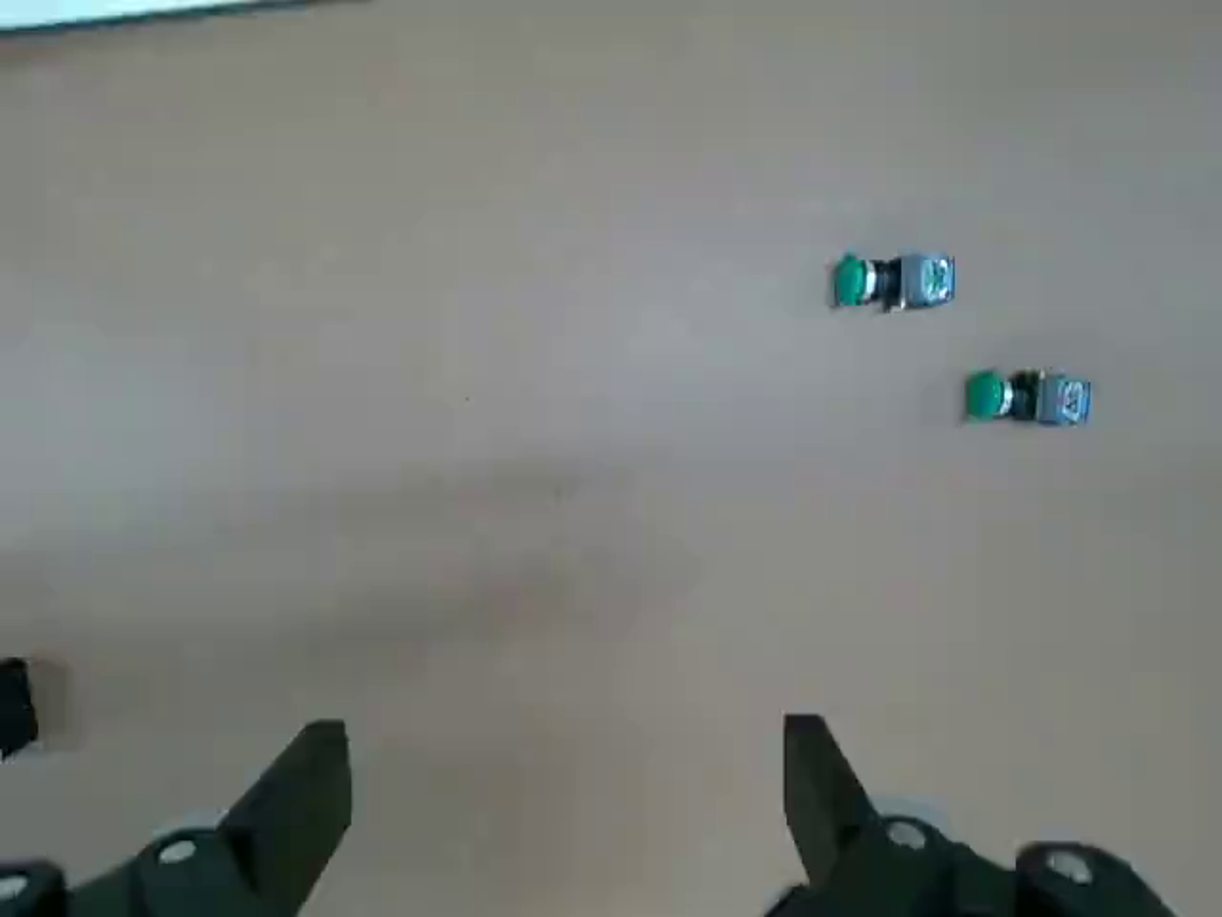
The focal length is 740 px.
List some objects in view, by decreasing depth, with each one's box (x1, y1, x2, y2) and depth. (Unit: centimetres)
black plastic part: [1008, 371, 1041, 422], 54.1 cm
black plastic part: [871, 258, 901, 308], 52.9 cm

